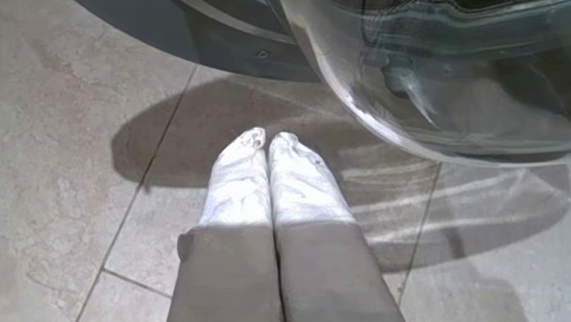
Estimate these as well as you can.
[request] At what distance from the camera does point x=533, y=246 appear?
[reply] 31.5 inches
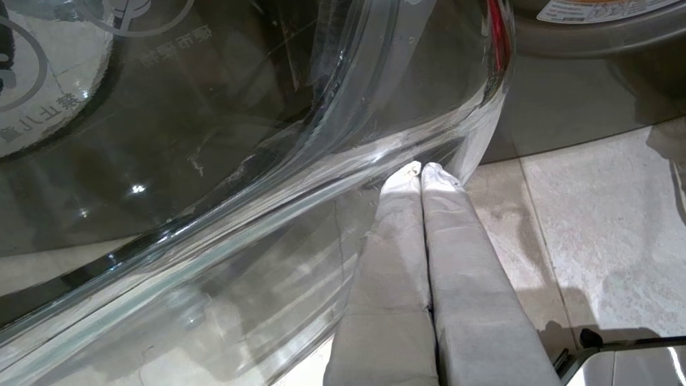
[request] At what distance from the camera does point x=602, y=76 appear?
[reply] 22.3 inches
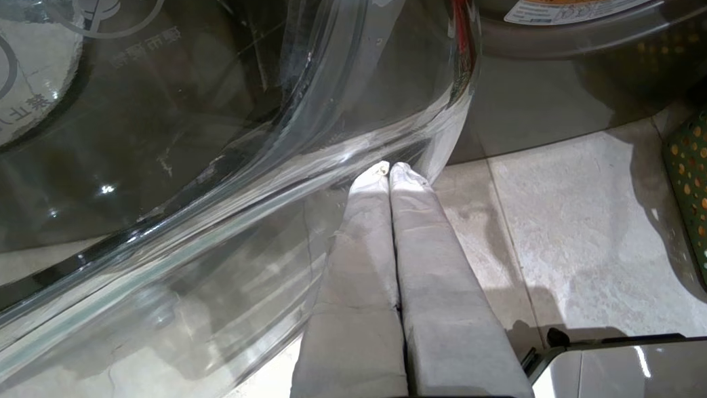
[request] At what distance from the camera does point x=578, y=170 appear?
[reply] 31.8 inches
